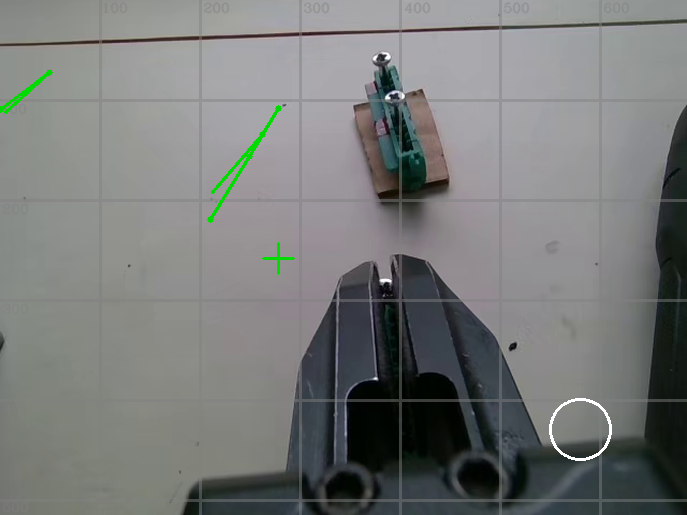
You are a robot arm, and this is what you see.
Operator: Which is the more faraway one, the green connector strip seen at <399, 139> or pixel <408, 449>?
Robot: The green connector strip seen at <399, 139> sits farther back.
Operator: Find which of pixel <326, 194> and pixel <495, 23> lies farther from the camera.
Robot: Pixel <495, 23>, it's more distant.
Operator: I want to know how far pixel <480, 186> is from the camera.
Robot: Maybe 0.137 meters.
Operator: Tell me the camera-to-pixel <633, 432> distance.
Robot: It's about 0.099 meters away.
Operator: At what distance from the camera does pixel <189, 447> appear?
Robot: Looks like 0.102 meters.
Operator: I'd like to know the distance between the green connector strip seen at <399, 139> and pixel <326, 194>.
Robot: Close to 0.030 meters.
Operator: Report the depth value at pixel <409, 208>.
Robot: Maybe 0.138 meters.
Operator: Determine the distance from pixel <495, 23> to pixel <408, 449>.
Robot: Best guess: 0.178 meters.
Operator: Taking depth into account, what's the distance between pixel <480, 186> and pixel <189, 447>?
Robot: roughly 0.113 meters
